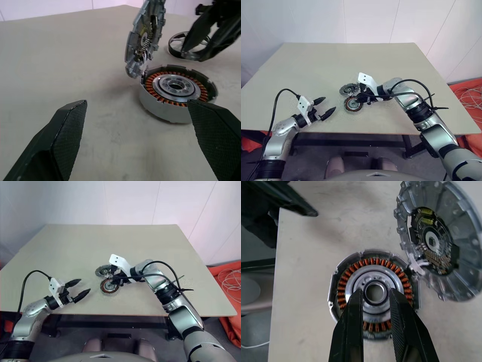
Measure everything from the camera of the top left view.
From the point at column 160, row 76 to the ribbed silver-grey lid located at column 145, row 35 it is 52 mm.
From the viewpoint of this photo, the round copper-wound motor housing located at column 175, row 88 is 153 mm away.
The image puts the ribbed silver-grey lid located at column 145, row 35 at a depth of 133 mm.
The point at column 209, row 107 appears at a camera distance of 76 mm.
Measured from the camera, the closer of the point at column 147, row 42 and the point at column 223, row 16 is the point at column 147, row 42.
